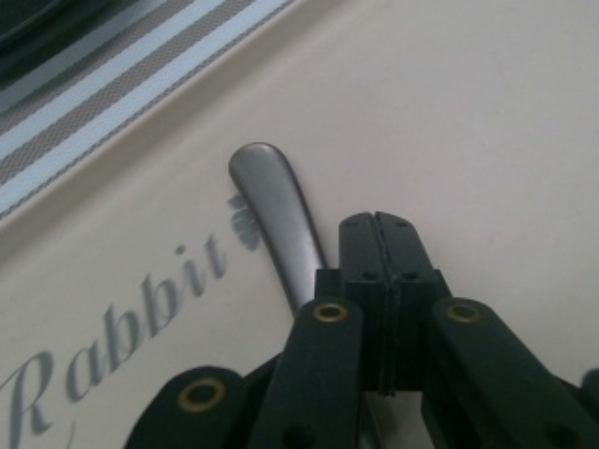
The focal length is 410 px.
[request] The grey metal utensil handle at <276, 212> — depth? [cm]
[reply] 12.2 centimeters.
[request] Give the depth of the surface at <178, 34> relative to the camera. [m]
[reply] 0.172 meters.
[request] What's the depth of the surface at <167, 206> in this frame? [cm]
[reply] 13.4 centimeters.
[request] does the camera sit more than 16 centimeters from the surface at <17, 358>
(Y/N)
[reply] N.
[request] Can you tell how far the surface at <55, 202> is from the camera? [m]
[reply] 0.134 meters.
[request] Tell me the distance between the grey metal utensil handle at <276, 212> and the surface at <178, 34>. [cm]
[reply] 10.0 centimeters.
